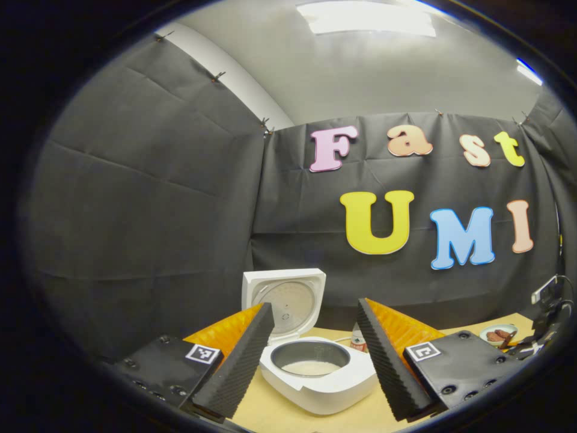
Operator: what depth is the surface at 170,297 at
(A) 60cm
(B) 96cm
(C) 37cm
Robot: A
Operator: Estimate how far from the lens the surface at 282,229 is.
(A) 105cm
(B) 175cm
Robot: A
Operator: Which has more distance from the camera: the surface at 351,321 or the surface at 387,105?
(A) the surface at 351,321
(B) the surface at 387,105
Robot: B
